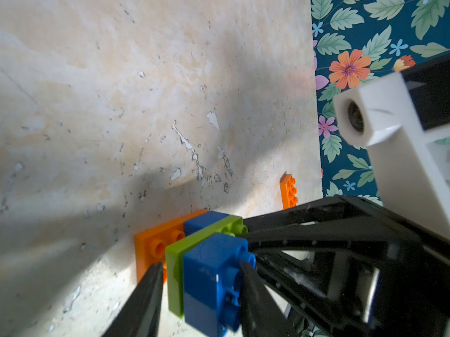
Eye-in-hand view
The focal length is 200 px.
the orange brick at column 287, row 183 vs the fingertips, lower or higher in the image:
Higher
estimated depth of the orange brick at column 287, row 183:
301 mm
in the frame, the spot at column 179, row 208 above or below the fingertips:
Above
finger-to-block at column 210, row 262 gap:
17 mm
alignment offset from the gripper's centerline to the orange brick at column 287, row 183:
Right by 130 mm, then down by 76 mm
